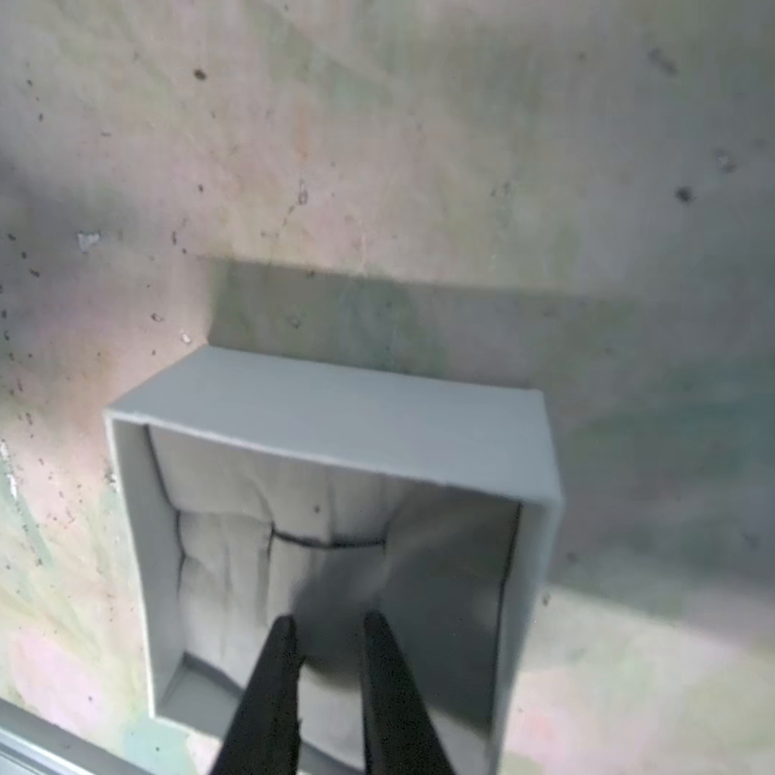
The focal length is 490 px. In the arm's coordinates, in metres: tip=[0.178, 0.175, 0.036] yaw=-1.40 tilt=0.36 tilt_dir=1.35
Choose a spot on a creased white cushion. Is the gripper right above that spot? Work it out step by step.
Creased white cushion: pixel (233, 545)
Spot straight below the gripper: (321, 634)
Gap right in the picture ≈ -0.020 m
Gap up in the picture ≈ 0.012 m
Picture right, in the arm's axes = (cos(yaw), sin(yaw)) = (cos(-1.40), sin(-1.40)) = (0.170, -0.985)
Picture up, in the arm's axes = (-sin(yaw), cos(yaw)) = (0.985, 0.170)
Move = gap right × picture right + gap up × picture up = -0.020 × (0.170, -0.985) + 0.012 × (0.985, 0.170) = (0.008, 0.022) m
New position = tip + move = (0.178, 0.175) + (0.008, 0.022) = (0.186, 0.197) m
Length of the move = √(0.008² + 0.022²) = 0.023 m
Lined up (within 0.02 m)? 0.023 ≥ 0.02, so no
